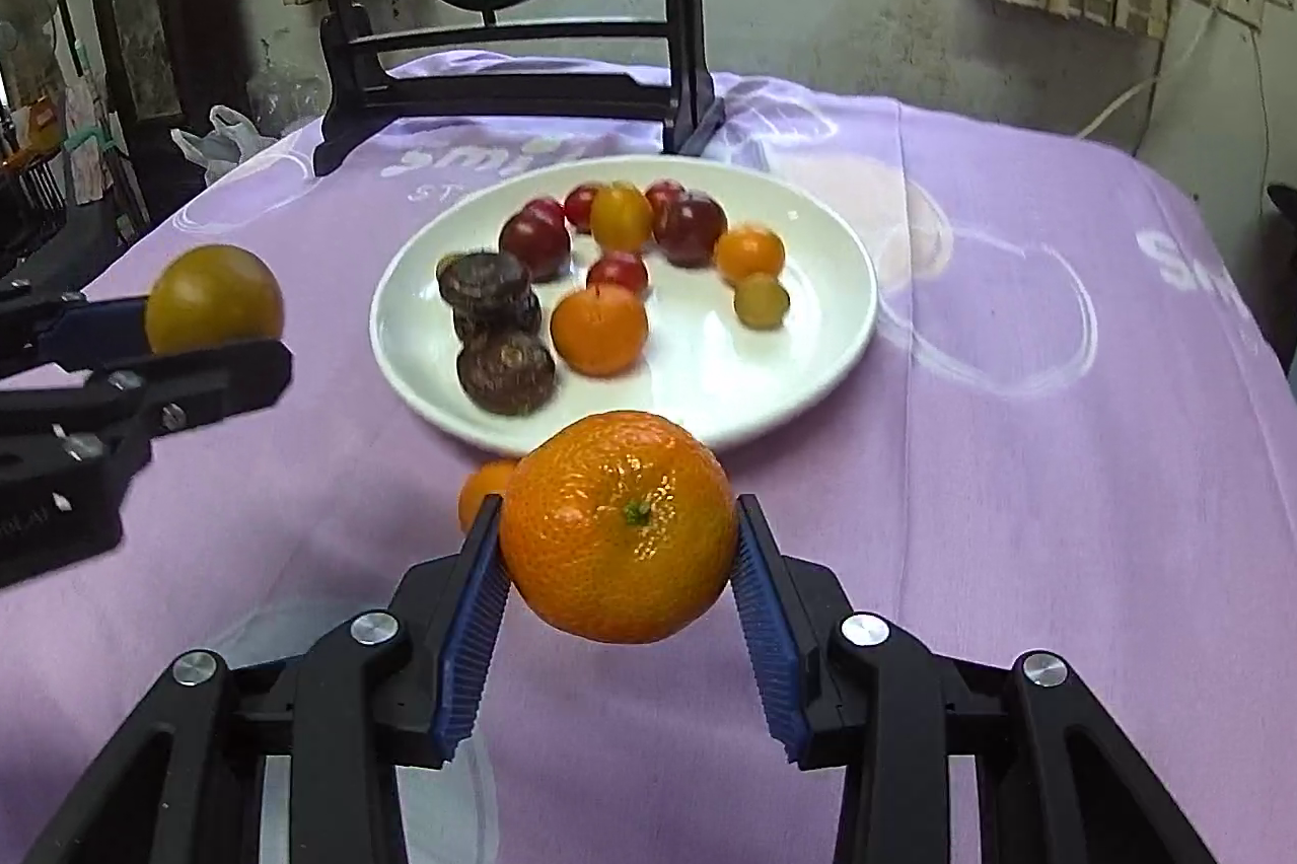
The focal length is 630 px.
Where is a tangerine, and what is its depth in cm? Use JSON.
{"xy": [616, 515], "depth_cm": 9.6}
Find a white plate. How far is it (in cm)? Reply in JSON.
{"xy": [722, 378], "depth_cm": 28.3}
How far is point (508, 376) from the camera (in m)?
0.264
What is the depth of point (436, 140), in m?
0.530
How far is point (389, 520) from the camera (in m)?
0.243
